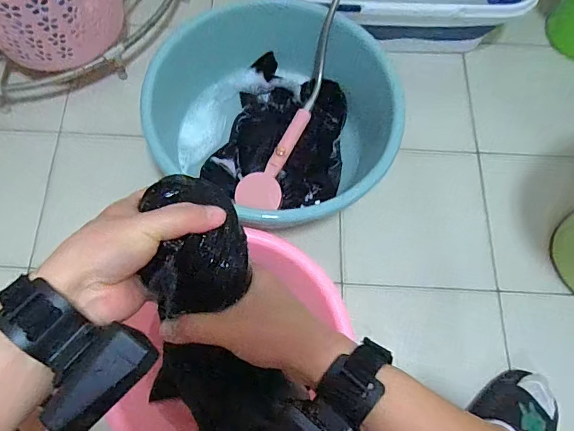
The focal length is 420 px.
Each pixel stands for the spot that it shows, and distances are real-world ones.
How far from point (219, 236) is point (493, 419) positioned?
0.607 meters

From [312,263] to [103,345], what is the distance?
46.1 centimetres

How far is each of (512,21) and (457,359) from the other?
0.891 metres

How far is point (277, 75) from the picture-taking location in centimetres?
93.6

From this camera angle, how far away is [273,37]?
0.884 m

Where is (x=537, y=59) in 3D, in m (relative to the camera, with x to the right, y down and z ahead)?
(0.614, -0.382, 1.125)

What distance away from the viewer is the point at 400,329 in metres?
0.802

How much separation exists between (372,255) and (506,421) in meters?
0.342

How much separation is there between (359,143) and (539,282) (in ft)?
1.445

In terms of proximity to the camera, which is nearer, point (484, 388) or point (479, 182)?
point (484, 388)

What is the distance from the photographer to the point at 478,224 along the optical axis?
89.4 cm

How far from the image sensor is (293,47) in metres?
0.905

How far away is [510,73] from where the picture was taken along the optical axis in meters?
1.186

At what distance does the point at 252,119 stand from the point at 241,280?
0.608 m

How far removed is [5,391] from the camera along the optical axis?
22.0 cm

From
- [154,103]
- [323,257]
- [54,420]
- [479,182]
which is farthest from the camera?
[479,182]

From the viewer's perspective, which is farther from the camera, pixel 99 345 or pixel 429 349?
pixel 429 349

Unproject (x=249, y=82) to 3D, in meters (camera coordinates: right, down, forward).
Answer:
(-0.085, -0.288, 0.926)

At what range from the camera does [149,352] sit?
0.800 feet

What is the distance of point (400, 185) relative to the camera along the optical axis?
2.870 feet

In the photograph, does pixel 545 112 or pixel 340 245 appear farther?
pixel 545 112

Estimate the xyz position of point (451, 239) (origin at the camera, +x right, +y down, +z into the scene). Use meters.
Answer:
(0.328, 0.050, 0.881)

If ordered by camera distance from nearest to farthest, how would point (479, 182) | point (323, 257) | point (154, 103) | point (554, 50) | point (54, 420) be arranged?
point (54, 420)
point (154, 103)
point (323, 257)
point (479, 182)
point (554, 50)
